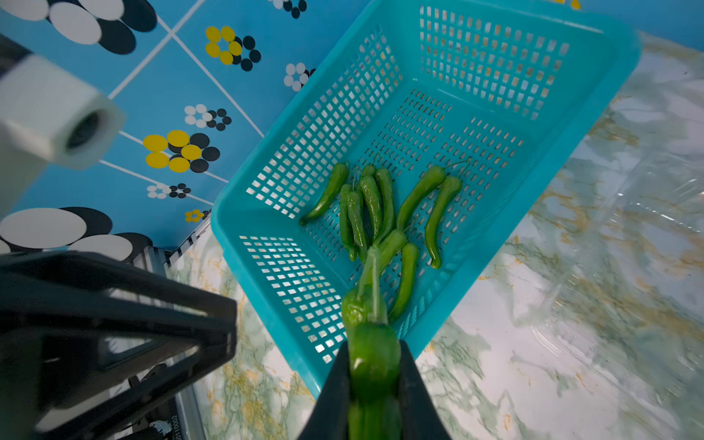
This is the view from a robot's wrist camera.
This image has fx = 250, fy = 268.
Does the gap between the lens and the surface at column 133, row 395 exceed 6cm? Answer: Yes
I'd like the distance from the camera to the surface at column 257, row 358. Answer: Approximately 33.0cm.
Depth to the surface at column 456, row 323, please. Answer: The camera is 26.1cm from the surface at column 456, row 323.
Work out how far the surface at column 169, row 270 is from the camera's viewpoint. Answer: Depth: 45.1cm.
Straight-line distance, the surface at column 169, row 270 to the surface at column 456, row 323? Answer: ~49.4cm
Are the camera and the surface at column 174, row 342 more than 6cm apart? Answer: Yes
